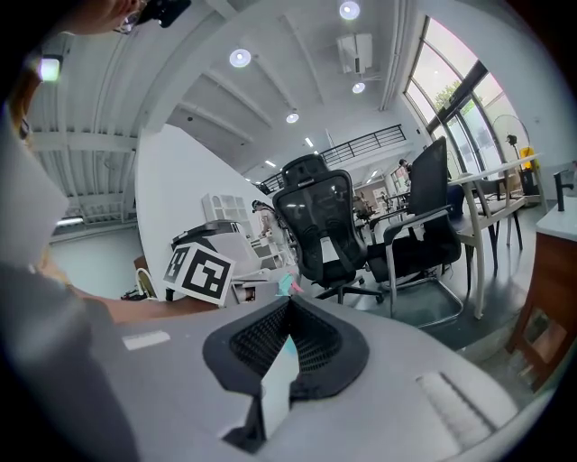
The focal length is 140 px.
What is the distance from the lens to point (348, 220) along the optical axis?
822 mm

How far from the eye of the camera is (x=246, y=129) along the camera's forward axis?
5143 mm

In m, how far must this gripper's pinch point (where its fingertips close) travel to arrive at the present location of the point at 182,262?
0.129

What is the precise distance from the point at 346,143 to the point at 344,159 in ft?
2.286

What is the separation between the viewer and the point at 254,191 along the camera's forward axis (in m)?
4.089

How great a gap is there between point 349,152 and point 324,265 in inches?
226.34

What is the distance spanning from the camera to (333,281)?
84.0 centimetres

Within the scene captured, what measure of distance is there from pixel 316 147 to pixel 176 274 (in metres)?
6.652

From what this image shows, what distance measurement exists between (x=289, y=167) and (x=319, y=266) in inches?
25.36

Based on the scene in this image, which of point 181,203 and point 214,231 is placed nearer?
point 214,231

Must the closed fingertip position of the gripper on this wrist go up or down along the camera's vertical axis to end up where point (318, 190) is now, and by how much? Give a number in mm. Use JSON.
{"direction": "up", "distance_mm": 279}

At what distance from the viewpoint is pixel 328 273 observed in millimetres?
819

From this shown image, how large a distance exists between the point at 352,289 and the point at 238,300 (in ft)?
3.522

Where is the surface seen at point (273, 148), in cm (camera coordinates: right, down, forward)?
(-79.8, -375.3, 579.5)

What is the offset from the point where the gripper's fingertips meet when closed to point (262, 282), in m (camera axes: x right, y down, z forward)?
(-0.043, 0.043, 0.123)

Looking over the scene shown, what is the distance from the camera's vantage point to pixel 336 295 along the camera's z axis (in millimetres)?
1144

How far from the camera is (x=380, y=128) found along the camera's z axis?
4039 millimetres

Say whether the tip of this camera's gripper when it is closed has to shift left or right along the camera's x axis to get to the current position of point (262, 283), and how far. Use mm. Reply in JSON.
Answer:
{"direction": "left", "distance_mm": 42}

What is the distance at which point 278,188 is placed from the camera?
6771 mm

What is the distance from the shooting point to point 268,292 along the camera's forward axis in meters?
0.234

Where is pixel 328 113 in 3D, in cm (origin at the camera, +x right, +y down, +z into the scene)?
(155.1, -473.4, 448.3)

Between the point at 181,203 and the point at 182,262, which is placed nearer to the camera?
the point at 182,262

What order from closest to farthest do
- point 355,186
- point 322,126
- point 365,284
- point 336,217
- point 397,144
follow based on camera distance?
point 336,217
point 365,284
point 397,144
point 322,126
point 355,186

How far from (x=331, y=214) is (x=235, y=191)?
308.0 cm

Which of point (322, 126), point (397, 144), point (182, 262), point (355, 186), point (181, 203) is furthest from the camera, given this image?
point (355, 186)

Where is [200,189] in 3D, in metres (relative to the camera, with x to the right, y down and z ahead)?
(-1.812, -0.800, 2.391)

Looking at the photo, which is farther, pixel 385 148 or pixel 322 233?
pixel 385 148
